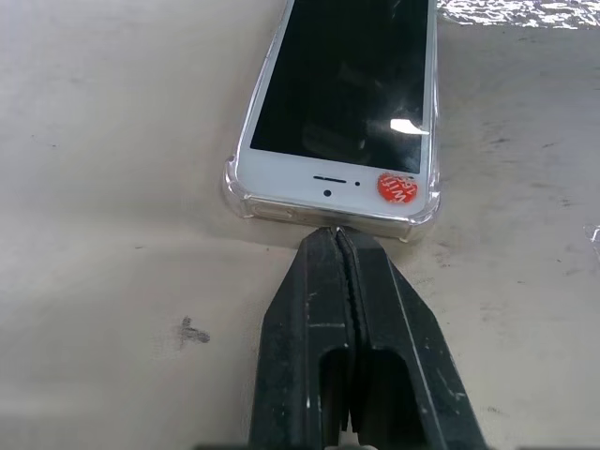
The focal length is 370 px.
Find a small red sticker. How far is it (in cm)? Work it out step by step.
Position in the image: (397, 187)
Opposite edges: (378, 185), (416, 192)
Size in the image = sqrt((416 - 378)**2 + (192 - 185)**2) = 39 px
Real size ~ 1.1 cm
Depth = focal length * real size / size in the image = 370 * 1.1 / 39 = 10.4 cm
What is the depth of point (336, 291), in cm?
6.8
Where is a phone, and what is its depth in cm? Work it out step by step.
Position in the image: (336, 145)
Opposite edges: (246, 120), (435, 120)
Size in the image = 435 - 246 = 189 px
Real size ~ 5.8 cm
Depth = focal length * real size / size in the image = 370 * 5.8 / 189 = 11.4 cm
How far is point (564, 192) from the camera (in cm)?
11.3
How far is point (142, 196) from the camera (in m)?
0.110
